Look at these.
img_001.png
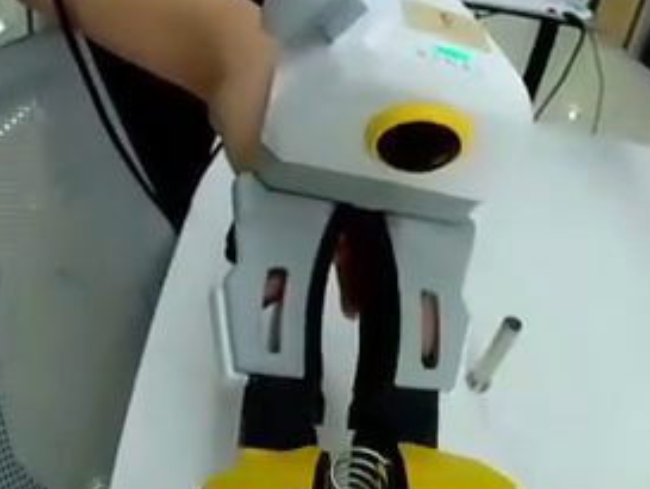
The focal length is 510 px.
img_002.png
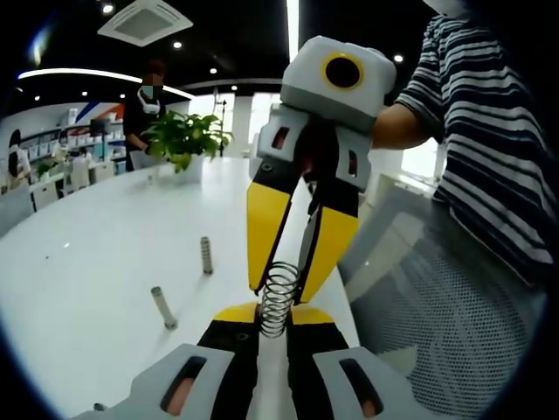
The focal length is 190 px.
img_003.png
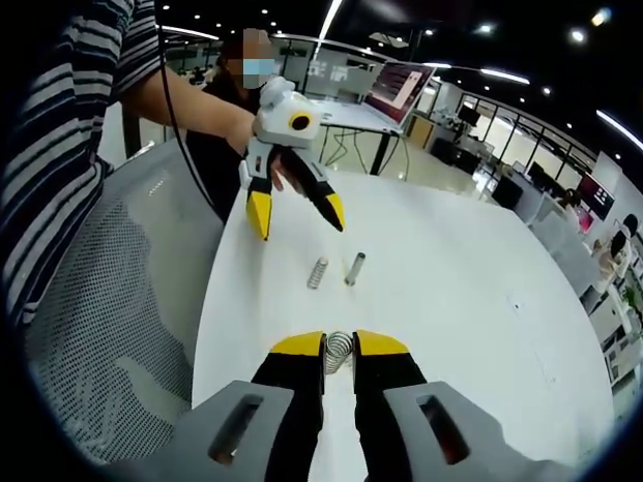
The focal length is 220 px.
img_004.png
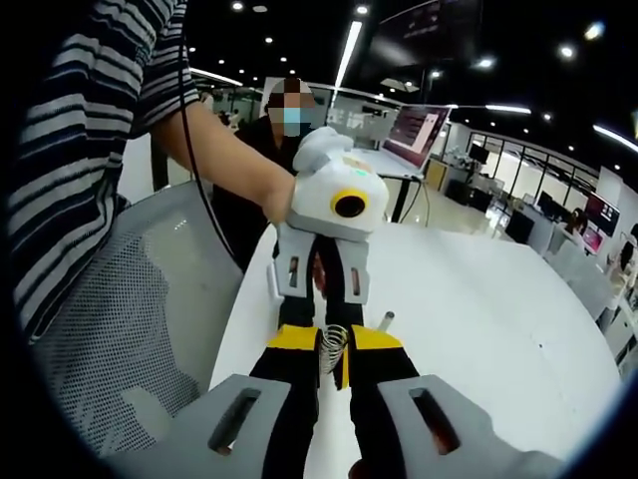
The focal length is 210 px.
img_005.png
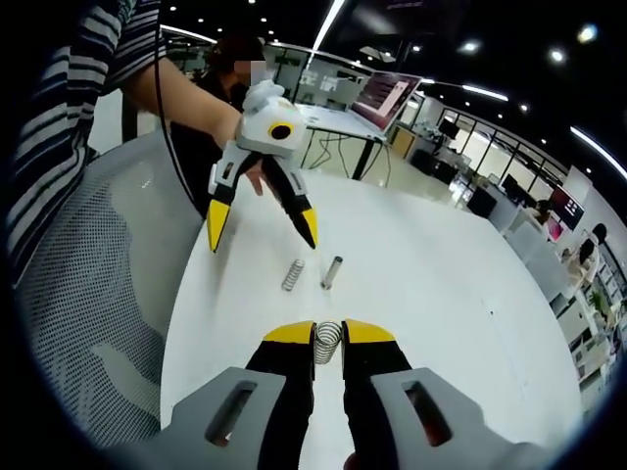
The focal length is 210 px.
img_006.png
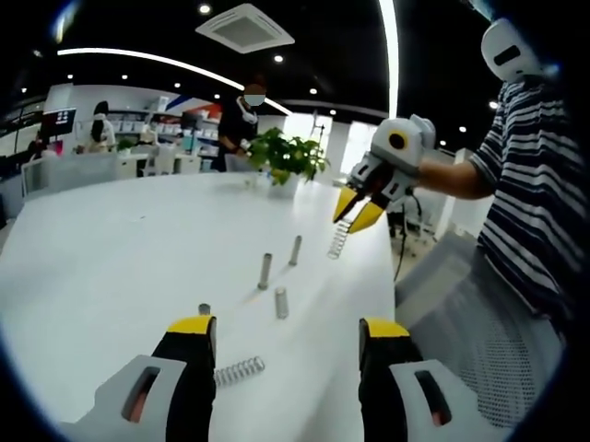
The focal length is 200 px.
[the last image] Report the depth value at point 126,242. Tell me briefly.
Maybe 28.7 cm.
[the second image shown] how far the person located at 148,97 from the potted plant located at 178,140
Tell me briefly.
About 80.7 cm.
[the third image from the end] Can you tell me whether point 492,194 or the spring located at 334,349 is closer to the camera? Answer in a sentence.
Pretty sure it's the spring located at 334,349.
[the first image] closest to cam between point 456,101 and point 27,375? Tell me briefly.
Looks like point 456,101.
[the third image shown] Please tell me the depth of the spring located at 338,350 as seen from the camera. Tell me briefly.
About 11.4 cm.
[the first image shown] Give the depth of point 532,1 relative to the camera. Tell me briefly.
About 53.4 cm from the camera.
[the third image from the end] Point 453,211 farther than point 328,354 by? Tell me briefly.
346.9 cm farther.
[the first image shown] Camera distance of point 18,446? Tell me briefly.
Roughly 20.8 cm from the viewpoint.
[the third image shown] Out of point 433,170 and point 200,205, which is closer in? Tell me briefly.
Point 200,205, by the look of it.
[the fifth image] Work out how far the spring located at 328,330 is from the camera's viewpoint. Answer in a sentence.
It's roughly 11.8 cm from the lens.
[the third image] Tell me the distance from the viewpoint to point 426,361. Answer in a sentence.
Its depth is about 23.4 cm.
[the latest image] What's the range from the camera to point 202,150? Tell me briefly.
Looks like 407.7 cm.
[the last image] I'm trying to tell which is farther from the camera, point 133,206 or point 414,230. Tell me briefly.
Looks like point 414,230.
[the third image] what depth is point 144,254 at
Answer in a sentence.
I'd estimate 19.9 cm.
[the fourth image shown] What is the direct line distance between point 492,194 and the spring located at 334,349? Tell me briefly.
~555.7 cm
